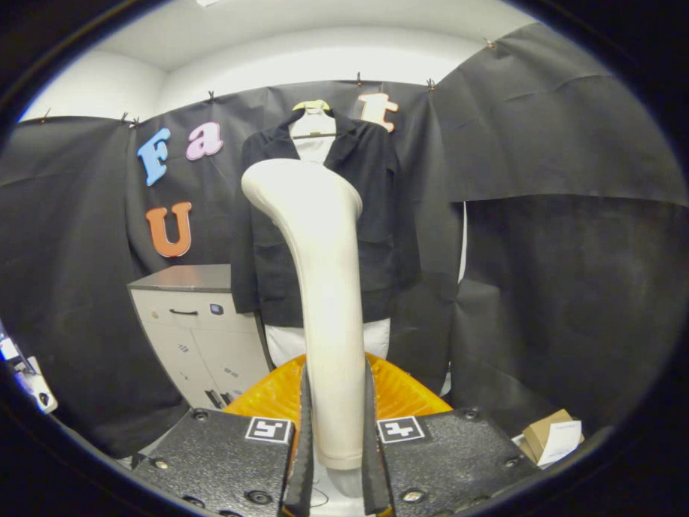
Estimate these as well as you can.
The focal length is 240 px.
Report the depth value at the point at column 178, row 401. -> The camera sees the point at column 178, row 401 at a depth of 0.825 m.
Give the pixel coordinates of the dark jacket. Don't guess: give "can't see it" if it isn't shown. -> column 372, row 209
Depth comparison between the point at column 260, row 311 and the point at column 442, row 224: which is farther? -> Seen from the camera, of the point at column 260, row 311 and the point at column 442, row 224 the further one is the point at column 442, row 224.
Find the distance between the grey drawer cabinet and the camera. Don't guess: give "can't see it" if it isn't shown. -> Along the camera's viewing axis, the grey drawer cabinet is 0.634 m out.
